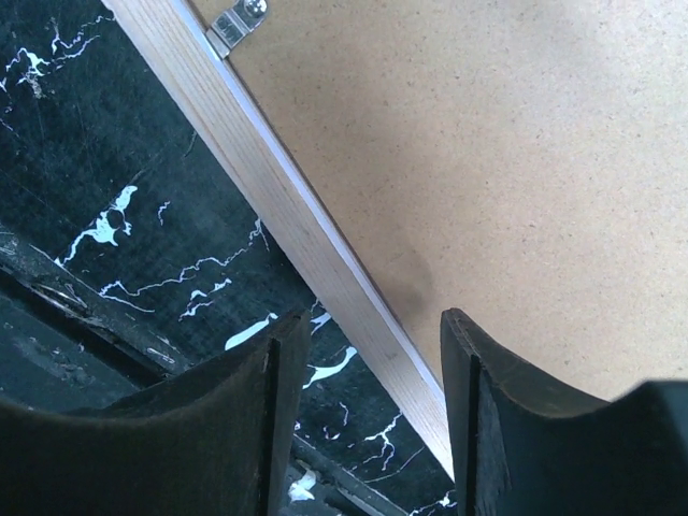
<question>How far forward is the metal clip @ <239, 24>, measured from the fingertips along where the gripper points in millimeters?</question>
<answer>Approximately 47 millimetres.</answer>
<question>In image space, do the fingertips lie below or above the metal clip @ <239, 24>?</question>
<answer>The fingertips appear below the metal clip @ <239, 24> in the 2D image.</answer>
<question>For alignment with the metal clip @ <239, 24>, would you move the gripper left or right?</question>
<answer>Left, judging by the image.</answer>
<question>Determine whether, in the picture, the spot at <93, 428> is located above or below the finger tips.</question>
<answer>The spot at <93, 428> appears below the finger tips in the picture.</answer>
